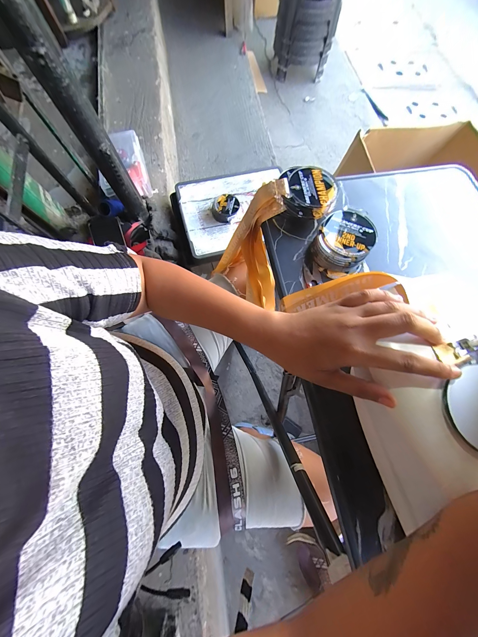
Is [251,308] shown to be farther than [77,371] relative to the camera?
Yes

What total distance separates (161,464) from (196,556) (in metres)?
0.464

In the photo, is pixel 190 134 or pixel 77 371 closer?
pixel 77 371

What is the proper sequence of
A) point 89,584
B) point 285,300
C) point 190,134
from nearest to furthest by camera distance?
point 89,584, point 285,300, point 190,134

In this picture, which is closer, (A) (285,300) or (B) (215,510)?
(A) (285,300)

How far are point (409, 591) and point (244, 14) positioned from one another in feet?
6.228

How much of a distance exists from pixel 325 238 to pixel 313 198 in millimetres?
66

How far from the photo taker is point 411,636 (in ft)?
0.454

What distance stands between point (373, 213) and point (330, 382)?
0.310 m

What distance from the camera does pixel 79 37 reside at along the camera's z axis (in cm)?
99.6

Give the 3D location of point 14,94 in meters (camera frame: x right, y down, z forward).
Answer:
(-0.445, -0.445, 0.451)

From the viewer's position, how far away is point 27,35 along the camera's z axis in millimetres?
321

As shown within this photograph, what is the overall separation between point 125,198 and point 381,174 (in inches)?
23.87

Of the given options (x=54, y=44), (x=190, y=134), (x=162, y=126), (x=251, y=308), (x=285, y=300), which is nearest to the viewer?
(x=251, y=308)

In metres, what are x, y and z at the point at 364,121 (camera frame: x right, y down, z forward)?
(0.764, -1.205, 1.386)

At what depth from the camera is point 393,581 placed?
158mm

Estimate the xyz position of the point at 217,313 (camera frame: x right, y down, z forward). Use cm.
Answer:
(-2.7, -0.6, 27.8)

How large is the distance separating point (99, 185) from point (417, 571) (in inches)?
38.87

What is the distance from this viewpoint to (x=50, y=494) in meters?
0.138

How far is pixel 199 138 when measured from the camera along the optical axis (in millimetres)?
1051

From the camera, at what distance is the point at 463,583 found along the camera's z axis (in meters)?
0.141

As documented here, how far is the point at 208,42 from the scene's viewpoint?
1.198 metres

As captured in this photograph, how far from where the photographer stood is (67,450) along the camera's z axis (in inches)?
6.01
